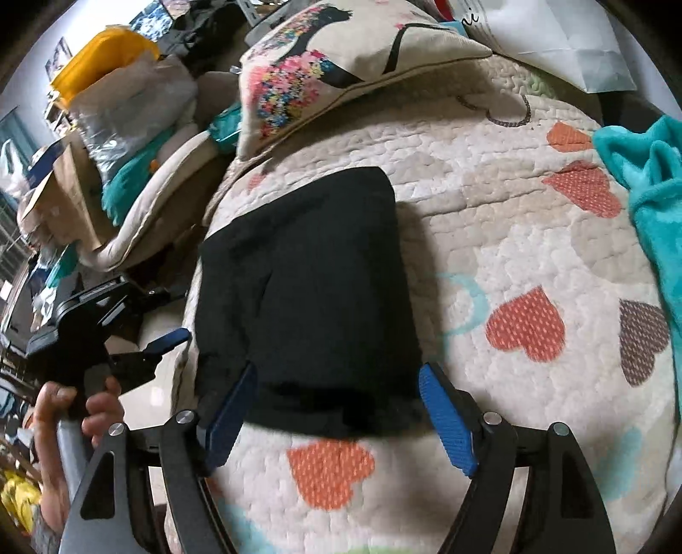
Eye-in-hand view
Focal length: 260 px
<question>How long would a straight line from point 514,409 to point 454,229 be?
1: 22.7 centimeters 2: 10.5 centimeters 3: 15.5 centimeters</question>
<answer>3</answer>
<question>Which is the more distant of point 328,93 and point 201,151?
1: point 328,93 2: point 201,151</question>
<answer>2</answer>
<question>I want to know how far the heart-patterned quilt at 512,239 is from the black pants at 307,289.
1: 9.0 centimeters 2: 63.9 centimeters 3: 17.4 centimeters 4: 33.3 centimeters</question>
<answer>3</answer>
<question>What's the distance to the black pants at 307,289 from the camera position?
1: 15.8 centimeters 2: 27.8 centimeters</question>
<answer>1</answer>
